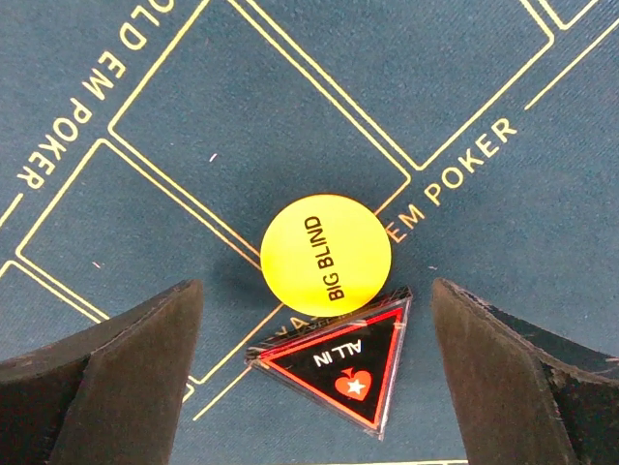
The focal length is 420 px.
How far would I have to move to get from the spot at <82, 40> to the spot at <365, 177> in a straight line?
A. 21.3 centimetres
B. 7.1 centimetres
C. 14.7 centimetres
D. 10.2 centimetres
D. 10.2 centimetres
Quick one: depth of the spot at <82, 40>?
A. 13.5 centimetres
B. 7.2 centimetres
A. 13.5 centimetres
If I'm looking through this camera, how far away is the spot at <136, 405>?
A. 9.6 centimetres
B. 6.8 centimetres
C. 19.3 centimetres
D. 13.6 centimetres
A. 9.6 centimetres
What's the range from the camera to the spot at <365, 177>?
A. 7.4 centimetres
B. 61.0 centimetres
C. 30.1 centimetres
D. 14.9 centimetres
D. 14.9 centimetres
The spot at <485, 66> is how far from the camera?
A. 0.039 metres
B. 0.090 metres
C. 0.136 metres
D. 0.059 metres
C. 0.136 metres
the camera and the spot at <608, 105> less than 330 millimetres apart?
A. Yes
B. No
A. Yes
